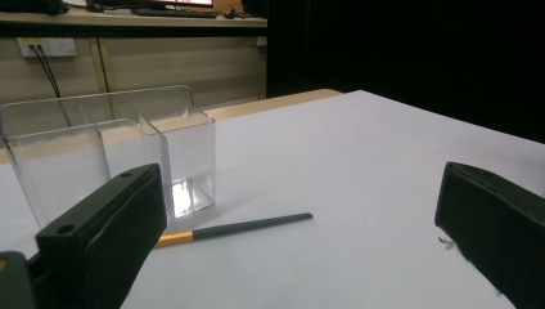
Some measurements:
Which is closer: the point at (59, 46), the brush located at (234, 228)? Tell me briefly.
That would be the brush located at (234, 228).
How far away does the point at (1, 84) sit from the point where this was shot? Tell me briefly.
The point at (1, 84) sits about 41.2 in away.
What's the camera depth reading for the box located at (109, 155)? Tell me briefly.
About 7.1 in.
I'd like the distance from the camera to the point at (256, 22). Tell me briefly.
Estimated at 64.6 in.
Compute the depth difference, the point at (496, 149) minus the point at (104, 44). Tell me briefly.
That's about -32.0 in.
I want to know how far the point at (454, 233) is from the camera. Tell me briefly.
The depth is 3.0 in.
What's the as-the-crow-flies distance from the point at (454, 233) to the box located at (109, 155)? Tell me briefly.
Approximately 7.5 in.
